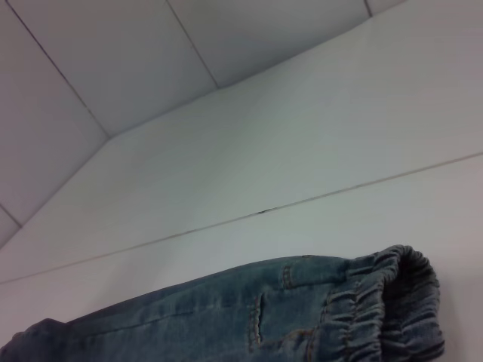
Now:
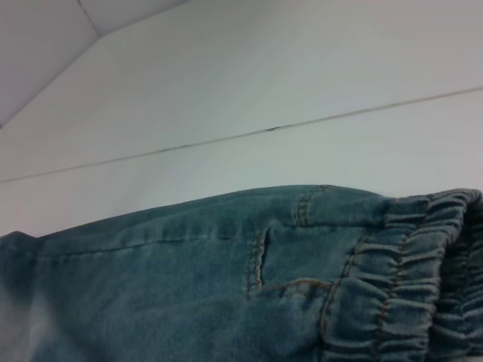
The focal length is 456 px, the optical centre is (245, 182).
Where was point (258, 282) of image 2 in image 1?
[257, 337]
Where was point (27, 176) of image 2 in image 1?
[49, 271]
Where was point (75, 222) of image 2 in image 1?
[97, 307]
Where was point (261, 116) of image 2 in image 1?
[253, 201]
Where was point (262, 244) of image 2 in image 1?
[258, 307]
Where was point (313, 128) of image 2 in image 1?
[296, 208]
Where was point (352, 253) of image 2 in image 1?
[325, 304]
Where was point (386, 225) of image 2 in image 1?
[347, 278]
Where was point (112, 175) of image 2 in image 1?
[127, 262]
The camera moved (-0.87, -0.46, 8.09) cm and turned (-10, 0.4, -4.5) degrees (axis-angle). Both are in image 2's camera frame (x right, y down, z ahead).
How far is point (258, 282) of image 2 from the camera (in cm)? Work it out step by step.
Same point in image 1: (257, 337)
Lens distortion: small
With the camera's turn undone = (257, 337) rotated by (10, -0.4, 4.5) degrees = (245, 253)
Shift in y = 253 - 282 = -29 px
Pixels from centre = 253 - 182 = 71 px
Depth = (focal length · move down - pixels from centre · move ahead) / shift = (456 · (-0.46) - 71 · 8.09) / (-29) = (-209.76 - 574.39) / (-29) = -784.15 / (-29) = 27.0 cm
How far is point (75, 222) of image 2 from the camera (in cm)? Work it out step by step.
Same point in image 1: (97, 307)
Lens distortion: small
With the camera's turn undone = (97, 307) rotated by (10, -0.4, 4.5) degrees = (92, 213)
Shift in x = 92 - 75 = 17 px
Pixels from centre = 92 - 245 = -153 px
Depth = (focal length · move right - pixels from centre · move ahead) / shift = (456 · (-0.87) - (-153) · 8.09) / 17 = (-396.72 - (-1237.77)) / 17 = 841.05 / 17 = 49.5 cm
